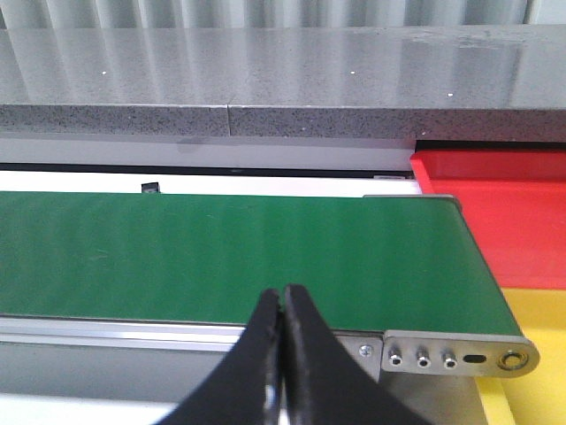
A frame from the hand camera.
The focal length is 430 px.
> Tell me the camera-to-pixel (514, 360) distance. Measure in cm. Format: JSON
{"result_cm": 23.4}
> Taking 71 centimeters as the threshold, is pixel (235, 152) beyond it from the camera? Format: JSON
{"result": false}
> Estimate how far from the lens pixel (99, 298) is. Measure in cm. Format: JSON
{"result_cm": 27.0}
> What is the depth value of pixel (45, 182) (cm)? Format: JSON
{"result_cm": 57.2}
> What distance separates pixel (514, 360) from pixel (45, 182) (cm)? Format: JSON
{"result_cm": 55.8}
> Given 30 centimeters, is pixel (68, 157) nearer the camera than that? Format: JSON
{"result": false}
